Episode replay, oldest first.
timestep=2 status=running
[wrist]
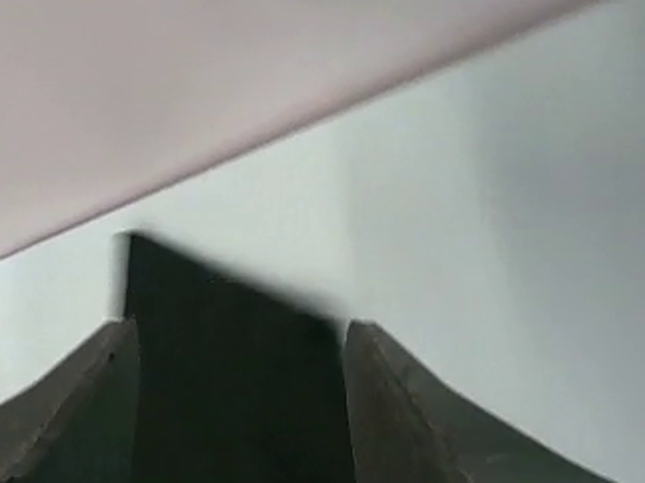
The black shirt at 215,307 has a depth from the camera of 13.8 inches.
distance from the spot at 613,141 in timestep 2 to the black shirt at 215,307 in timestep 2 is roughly 7.1 inches
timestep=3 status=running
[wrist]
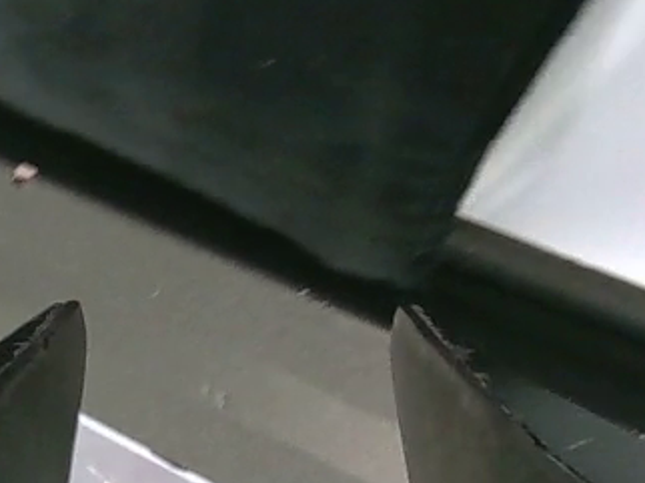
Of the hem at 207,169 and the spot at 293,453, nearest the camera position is the hem at 207,169.
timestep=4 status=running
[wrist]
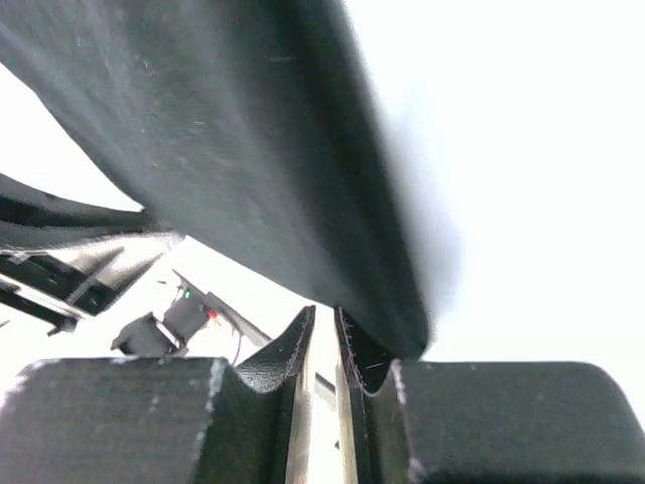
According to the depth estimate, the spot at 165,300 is 25.3 inches from the camera.
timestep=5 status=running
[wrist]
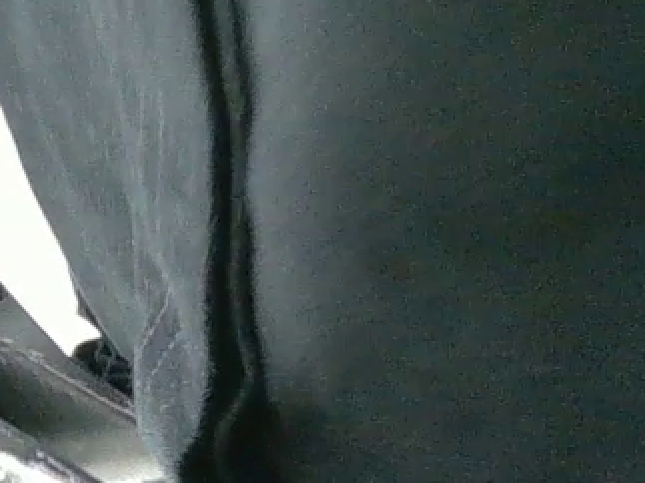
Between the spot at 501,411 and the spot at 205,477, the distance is 1.9 inches.
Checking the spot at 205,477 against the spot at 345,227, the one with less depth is the spot at 345,227.
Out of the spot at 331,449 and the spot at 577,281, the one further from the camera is the spot at 331,449.
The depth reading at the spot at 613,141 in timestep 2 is 9.9 inches.
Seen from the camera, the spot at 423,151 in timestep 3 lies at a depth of 5.5 inches.
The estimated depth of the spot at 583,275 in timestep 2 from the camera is 9.7 inches.
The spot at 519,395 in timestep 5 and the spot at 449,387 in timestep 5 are 0.3 inches apart.
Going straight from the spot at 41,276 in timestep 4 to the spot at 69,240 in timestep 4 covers 1.1 inches.
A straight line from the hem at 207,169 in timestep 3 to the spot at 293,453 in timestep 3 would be 4.0 inches long.
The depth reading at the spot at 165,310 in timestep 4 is 24.5 inches.
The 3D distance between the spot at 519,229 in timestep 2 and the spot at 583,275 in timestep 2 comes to 1.1 inches.
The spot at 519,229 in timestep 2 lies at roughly 10.4 inches from the camera.
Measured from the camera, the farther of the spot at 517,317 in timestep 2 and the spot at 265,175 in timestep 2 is the spot at 265,175 in timestep 2.
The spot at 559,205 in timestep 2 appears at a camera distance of 10.1 inches.
